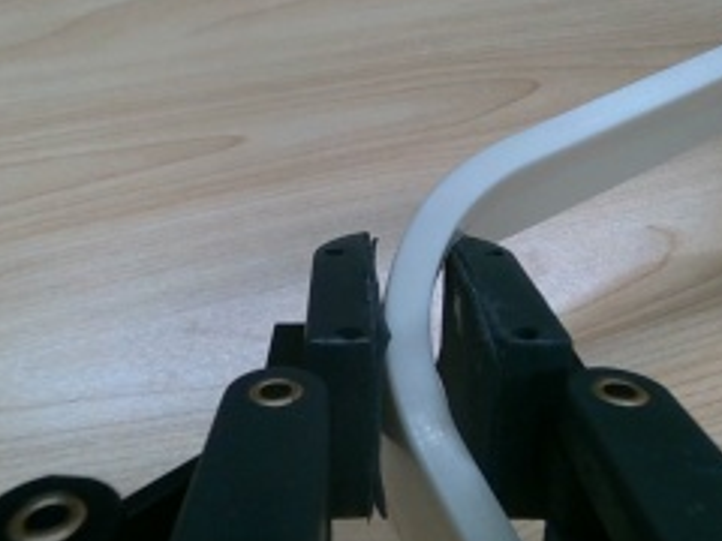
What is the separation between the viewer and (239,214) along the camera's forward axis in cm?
18.4

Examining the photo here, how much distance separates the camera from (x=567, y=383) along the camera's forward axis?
0.245ft

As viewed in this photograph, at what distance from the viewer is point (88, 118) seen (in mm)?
194

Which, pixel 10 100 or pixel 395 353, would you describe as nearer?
pixel 395 353

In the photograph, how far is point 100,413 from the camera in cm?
15.6

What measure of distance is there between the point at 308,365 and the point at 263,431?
0.049ft

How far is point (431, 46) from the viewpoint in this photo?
21.9 centimetres

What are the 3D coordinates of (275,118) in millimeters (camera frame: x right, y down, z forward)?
(-27, -47, 200)

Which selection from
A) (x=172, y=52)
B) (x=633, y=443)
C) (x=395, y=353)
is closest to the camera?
(x=633, y=443)

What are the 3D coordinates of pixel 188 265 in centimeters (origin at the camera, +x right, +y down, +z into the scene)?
(-4.7, -0.1, 17.6)

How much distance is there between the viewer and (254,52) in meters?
0.211

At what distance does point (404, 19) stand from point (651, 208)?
10.3 centimetres

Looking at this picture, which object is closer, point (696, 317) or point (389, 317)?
point (389, 317)

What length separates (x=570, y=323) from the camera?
0.178m

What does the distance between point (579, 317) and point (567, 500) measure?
11.2cm

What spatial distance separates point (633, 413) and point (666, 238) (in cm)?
14.0

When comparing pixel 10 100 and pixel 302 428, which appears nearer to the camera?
pixel 302 428

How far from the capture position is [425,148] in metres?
0.200

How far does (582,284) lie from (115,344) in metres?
0.126

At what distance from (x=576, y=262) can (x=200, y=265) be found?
0.105m

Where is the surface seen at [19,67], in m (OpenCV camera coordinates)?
(-0.108, -0.064, 0.201)

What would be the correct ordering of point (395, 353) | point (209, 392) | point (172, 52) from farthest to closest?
point (172, 52), point (209, 392), point (395, 353)

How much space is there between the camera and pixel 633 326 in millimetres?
179
